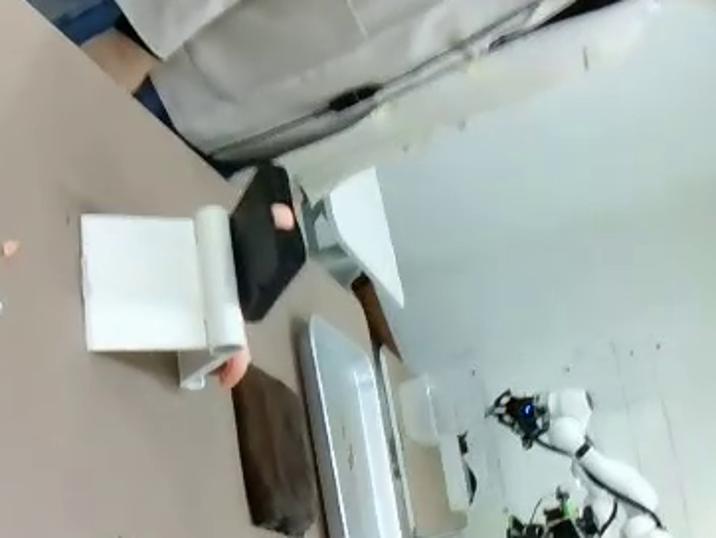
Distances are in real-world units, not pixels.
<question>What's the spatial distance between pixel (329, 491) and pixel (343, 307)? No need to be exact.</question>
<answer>The Euclidean distance from pixel (329, 491) to pixel (343, 307) measures 0.4 meters.</answer>
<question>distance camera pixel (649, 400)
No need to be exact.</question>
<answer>Relative to the camera, pixel (649, 400) sits at a depth of 3.8 meters.</answer>
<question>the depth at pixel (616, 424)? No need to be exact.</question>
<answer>Seen from the camera, pixel (616, 424) lies at a depth of 3.8 meters.</answer>
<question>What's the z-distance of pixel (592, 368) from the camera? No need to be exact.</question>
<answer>The estimated depth of pixel (592, 368) from the camera is 3.9 meters.</answer>
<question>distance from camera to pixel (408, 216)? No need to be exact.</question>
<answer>The depth of pixel (408, 216) is 3.8 meters.</answer>
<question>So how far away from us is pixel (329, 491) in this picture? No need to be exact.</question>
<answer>Looking through the camera, pixel (329, 491) is about 0.8 meters away.</answer>
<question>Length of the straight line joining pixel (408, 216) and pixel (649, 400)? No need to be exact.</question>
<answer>The estimated distance from pixel (649, 400) to pixel (408, 216) is 1.7 meters.</answer>
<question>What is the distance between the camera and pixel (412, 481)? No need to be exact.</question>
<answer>The camera sees pixel (412, 481) at a depth of 2.2 meters.</answer>
